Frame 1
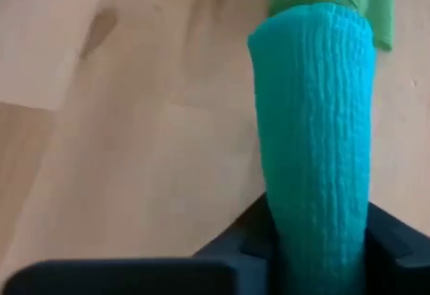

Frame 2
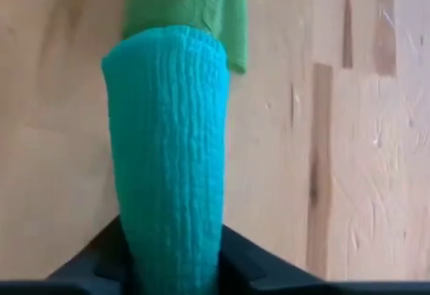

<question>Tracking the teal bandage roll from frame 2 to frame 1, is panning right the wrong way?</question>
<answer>No.</answer>
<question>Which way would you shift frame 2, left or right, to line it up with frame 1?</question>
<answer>Right.</answer>
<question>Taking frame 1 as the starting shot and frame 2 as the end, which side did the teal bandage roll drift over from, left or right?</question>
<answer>Right.</answer>
